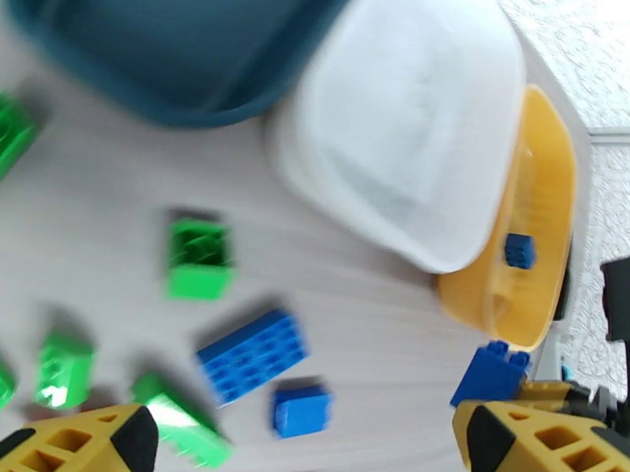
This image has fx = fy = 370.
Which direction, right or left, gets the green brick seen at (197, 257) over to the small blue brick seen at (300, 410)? right
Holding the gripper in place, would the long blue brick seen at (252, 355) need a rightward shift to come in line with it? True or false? true
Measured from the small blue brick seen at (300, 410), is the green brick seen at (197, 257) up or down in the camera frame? up
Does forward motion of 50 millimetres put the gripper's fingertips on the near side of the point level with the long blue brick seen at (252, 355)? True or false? true
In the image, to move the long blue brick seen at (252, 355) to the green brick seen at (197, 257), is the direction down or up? up
